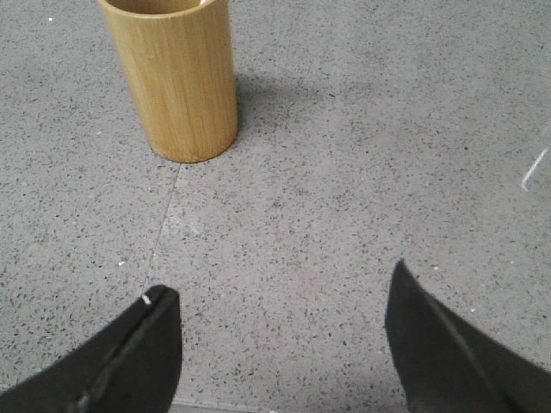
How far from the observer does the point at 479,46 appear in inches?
17.29

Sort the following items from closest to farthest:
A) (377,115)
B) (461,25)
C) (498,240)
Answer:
1. (498,240)
2. (377,115)
3. (461,25)

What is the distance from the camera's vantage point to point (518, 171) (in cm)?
34.4

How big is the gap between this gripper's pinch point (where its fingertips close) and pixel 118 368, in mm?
50

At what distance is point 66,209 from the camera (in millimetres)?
327

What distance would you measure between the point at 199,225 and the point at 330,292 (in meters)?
0.11

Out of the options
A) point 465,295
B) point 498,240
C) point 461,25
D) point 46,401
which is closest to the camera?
point 46,401

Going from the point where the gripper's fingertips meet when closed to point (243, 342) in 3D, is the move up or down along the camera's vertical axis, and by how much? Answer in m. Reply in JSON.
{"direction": "down", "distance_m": 0.060}

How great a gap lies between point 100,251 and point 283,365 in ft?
0.50

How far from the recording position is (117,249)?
306mm

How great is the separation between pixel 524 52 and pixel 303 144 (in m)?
0.26

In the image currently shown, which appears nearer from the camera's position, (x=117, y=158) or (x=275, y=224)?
(x=275, y=224)

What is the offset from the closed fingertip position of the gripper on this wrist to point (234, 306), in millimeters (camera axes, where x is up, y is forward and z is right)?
(-41, 164, -28)

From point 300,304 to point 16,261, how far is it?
20.2 cm

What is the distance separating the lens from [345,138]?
367 mm

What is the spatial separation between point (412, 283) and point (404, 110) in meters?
0.31

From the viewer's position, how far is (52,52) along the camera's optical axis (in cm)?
44.1

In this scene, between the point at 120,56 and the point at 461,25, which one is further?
the point at 461,25

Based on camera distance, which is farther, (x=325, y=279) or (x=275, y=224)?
(x=275, y=224)

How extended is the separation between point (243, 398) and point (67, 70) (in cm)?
35.2

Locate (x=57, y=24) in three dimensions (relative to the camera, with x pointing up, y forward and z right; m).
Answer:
(0.189, 0.470, -0.237)

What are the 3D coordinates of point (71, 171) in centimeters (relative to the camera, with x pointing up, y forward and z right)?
(2.0, 34.9, -16.5)

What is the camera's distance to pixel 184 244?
30.8cm

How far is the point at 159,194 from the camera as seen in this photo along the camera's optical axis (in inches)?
13.17

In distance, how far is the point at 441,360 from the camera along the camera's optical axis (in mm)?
82

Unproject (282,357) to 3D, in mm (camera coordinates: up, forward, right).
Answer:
(-99, 262, 6)

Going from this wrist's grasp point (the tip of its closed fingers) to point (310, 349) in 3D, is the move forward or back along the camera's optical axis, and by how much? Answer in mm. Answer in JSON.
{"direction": "forward", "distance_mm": 148}
